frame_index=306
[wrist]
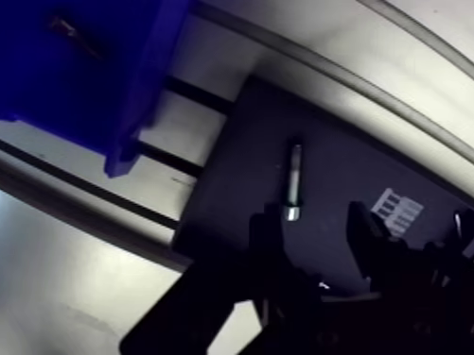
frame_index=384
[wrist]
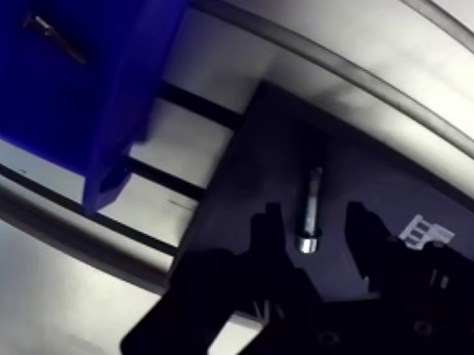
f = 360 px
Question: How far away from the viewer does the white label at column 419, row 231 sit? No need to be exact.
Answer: 20 centimeters.

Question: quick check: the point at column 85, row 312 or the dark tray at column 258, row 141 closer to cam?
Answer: The dark tray at column 258, row 141.

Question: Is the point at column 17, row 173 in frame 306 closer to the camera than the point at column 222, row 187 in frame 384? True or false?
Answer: False.

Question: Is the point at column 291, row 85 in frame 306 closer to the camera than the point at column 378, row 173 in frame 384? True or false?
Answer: False.

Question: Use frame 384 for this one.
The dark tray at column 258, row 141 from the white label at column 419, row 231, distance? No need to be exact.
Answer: 11 centimeters.

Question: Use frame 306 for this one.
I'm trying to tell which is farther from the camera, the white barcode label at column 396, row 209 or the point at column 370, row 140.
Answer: The white barcode label at column 396, row 209.

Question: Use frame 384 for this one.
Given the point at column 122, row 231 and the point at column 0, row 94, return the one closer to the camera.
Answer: The point at column 0, row 94.

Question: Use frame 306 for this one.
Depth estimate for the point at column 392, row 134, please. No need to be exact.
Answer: 22 centimeters.

